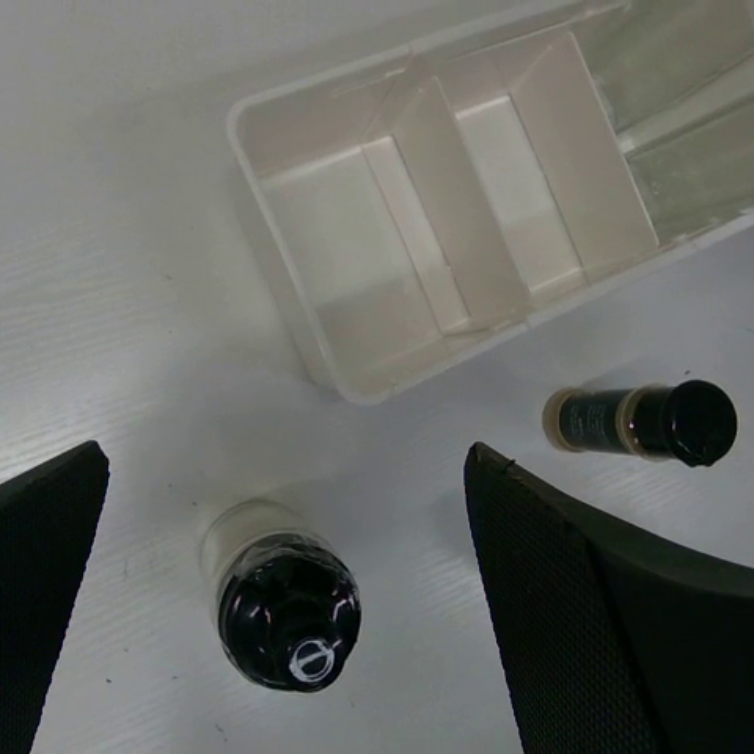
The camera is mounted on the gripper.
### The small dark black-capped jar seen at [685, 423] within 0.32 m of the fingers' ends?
yes

